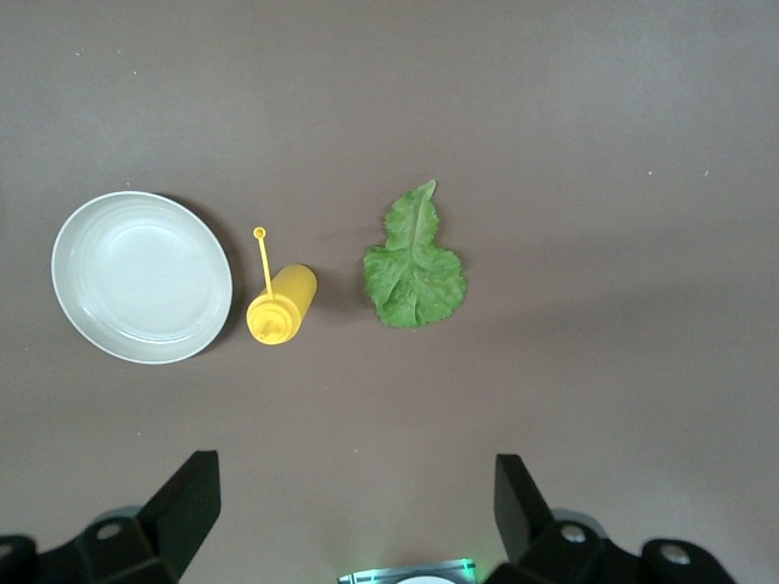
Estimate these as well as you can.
### For alignment with the yellow bottle, would you move the gripper left or right?
left

### Based on this wrist cam shot, is the leaf left of where the TCP is now?
no

### Along the gripper frame's vertical axis, how far is the leaf from where the gripper points, in millimetres?
32 up

### 800 millimeters forward along the gripper axis — would that still leave it short of the leaf?
no

### From where this photo was taken, how far away is the yellow bottle, in millimetres? Just the number.
404

